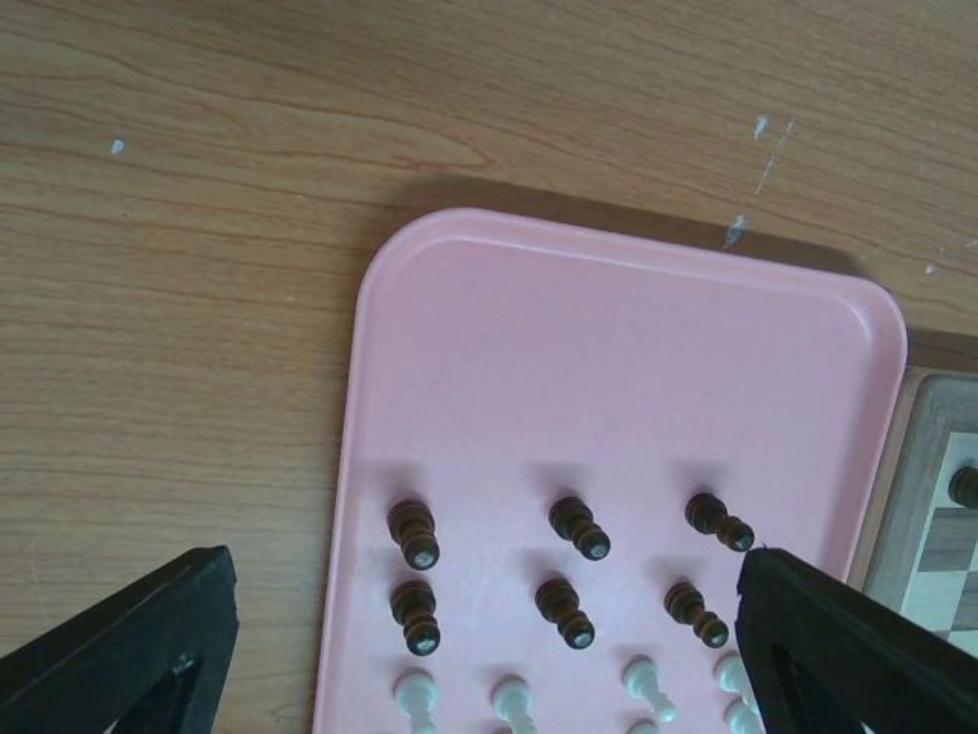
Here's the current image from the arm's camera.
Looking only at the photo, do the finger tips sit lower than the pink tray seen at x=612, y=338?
yes
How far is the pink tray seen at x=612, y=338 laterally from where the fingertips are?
4.5 cm right
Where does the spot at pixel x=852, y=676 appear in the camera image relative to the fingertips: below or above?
below
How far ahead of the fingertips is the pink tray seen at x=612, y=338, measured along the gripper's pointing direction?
~13.0 cm
